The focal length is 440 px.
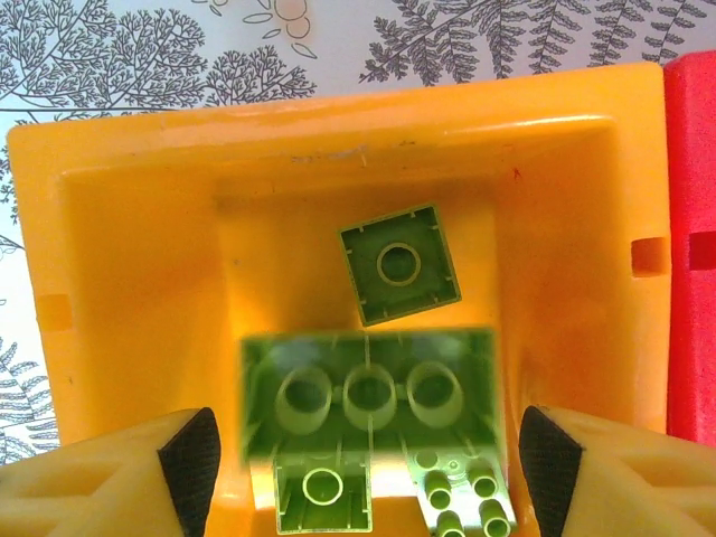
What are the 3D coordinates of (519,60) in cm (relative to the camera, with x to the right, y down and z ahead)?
(5.4, -7.2, 14.9)

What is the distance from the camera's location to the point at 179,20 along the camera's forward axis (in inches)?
5.92

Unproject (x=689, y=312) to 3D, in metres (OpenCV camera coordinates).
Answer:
(0.060, 0.008, 0.079)

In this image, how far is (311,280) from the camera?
15.6cm

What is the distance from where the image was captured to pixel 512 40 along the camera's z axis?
14.8 centimetres

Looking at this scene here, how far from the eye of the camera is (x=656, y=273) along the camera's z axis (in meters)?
0.078

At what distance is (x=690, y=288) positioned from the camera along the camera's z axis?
3.07 inches

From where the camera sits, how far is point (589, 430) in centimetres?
7.7

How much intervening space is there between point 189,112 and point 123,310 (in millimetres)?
46

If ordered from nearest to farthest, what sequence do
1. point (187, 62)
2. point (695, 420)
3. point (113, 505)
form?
point (113, 505) → point (695, 420) → point (187, 62)

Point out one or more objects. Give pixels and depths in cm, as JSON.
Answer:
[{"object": "longer green brick", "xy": [369, 394], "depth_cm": 14.8}, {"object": "orange bin", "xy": [135, 224], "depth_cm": 9.9}, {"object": "square brick", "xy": [399, 265], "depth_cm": 13.4}]

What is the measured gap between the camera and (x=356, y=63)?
150mm

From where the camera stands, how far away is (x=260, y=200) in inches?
6.00

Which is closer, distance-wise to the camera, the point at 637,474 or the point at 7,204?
the point at 637,474

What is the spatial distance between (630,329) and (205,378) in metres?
0.113

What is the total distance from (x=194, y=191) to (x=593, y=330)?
0.115m

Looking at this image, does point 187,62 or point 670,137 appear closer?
point 670,137

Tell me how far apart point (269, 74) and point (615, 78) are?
4.48 inches
